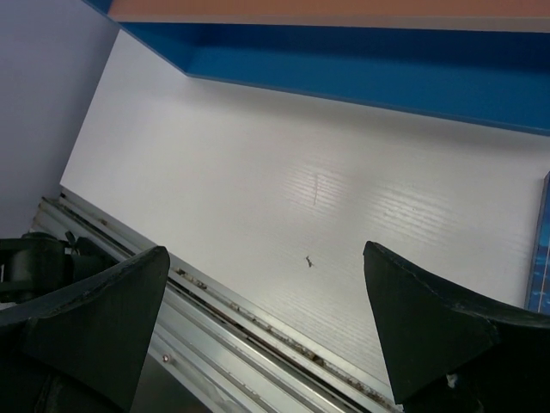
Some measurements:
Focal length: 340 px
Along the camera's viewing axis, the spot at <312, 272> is 36 cm out.
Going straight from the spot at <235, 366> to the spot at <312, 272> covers 14 cm.
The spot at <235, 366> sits 38 cm from the camera.
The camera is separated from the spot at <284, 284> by 37 cm.
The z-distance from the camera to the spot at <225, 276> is 41 cm.
